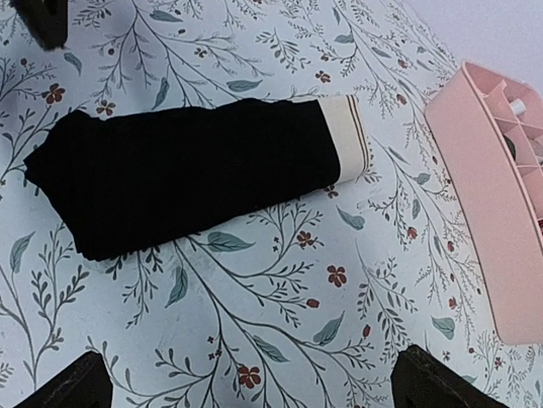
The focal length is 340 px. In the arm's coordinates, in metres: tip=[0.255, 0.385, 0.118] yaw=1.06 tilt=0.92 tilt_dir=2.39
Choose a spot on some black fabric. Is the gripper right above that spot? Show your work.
Black fabric: pixel (134, 182)
Spot straight below the gripper: (195, 360)
Gap right in the picture ≈ -0.044 m
Gap up in the picture ≈ 0.101 m
Picture right, in the arm's axes = (cos(yaw), sin(yaw)) = (cos(1.06), sin(1.06)) = (0.489, 0.872)
Picture up, in the arm's axes = (-sin(yaw), cos(yaw)) = (-0.872, 0.489)
Move = gap right · picture right + gap up · picture up = -0.044 · (0.489, 0.872) + 0.101 · (-0.872, 0.489) = (-0.110, 0.011) m
Target = tip + move = (0.255, 0.385) + (-0.110, 0.011) = (0.145, 0.396) m
Length of the move = √((-0.110)² + 0.011²) = 0.111 m
Lined up (within 0.02 m)? 0.111 ≥ 0.02, so no
